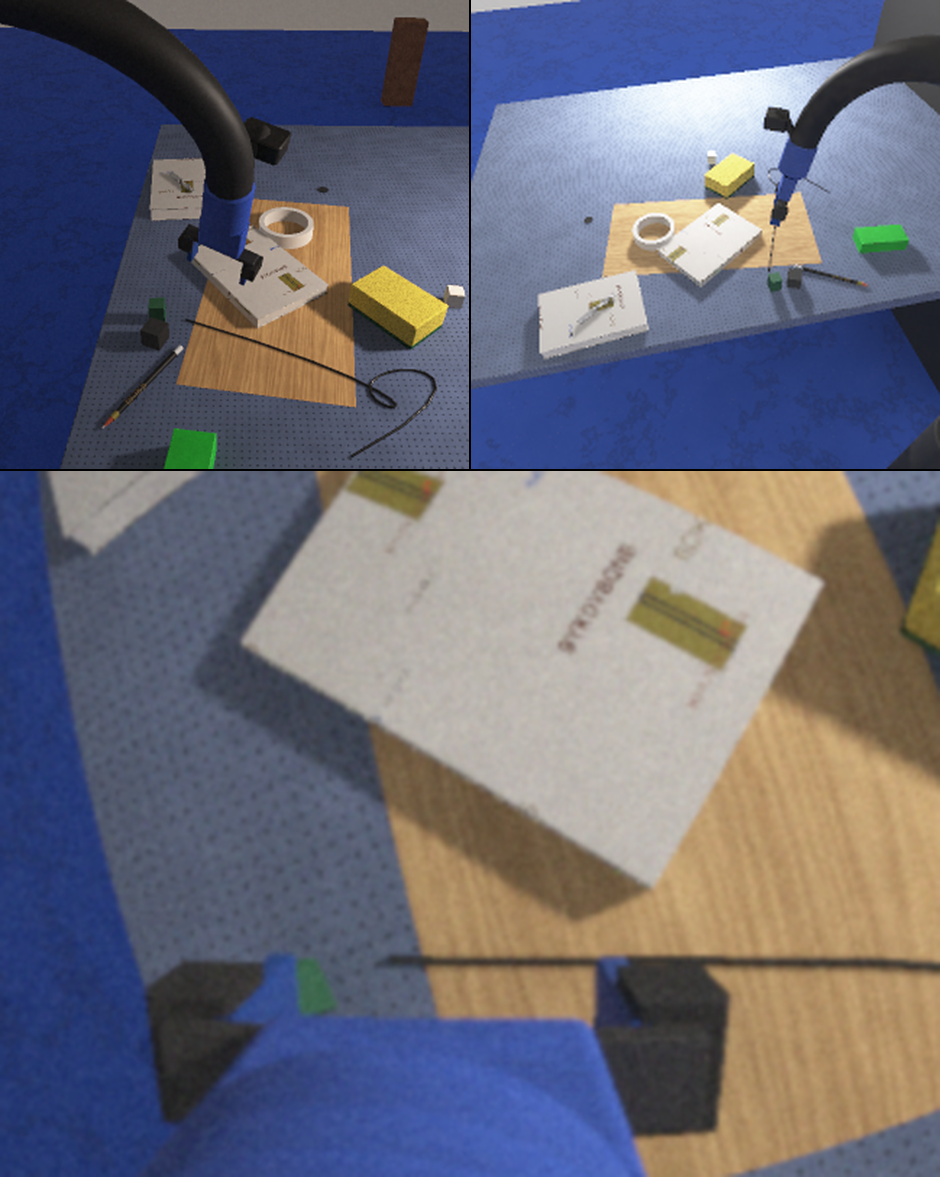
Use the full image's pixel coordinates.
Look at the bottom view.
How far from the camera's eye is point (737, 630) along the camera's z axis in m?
0.252

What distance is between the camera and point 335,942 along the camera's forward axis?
0.954 ft

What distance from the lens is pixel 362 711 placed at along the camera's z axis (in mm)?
281

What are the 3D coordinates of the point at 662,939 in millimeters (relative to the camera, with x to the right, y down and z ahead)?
(69, 42, 262)

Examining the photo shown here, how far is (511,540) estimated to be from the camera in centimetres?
27.6

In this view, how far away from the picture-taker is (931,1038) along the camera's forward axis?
0.234 metres

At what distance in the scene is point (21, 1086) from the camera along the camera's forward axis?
1.249 meters

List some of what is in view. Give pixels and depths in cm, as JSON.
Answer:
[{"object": "book", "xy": [535, 630], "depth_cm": 26.9}]

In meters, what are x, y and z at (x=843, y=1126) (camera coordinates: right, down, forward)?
(0.137, 0.111, 0.238)

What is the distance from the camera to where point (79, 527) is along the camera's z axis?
328 millimetres

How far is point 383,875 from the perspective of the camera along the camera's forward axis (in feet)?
0.949
